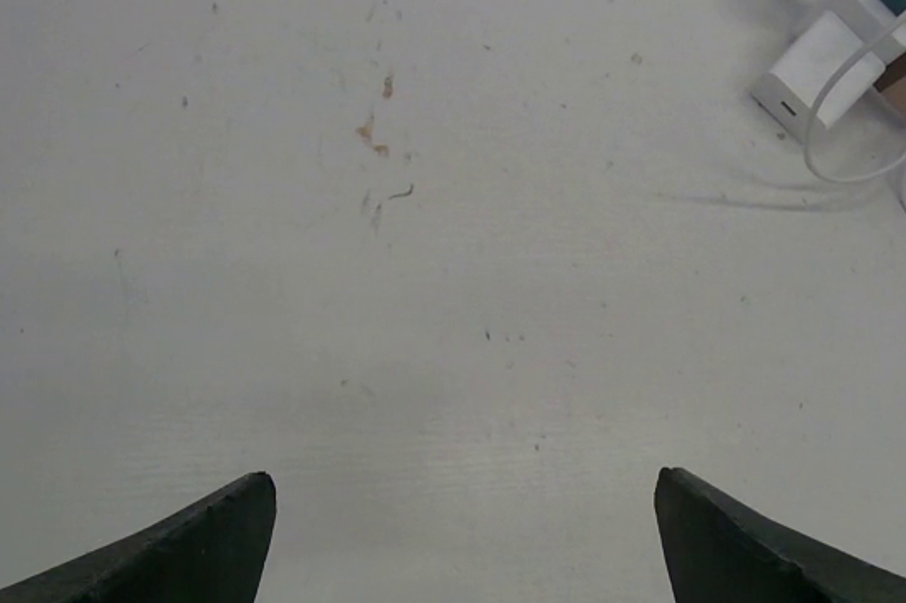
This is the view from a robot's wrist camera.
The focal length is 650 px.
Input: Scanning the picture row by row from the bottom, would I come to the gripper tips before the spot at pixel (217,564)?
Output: No.
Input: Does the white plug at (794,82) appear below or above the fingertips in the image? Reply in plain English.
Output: The white plug at (794,82) appears above the fingertips in the image.
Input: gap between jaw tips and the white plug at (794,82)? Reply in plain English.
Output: About 0.372m.
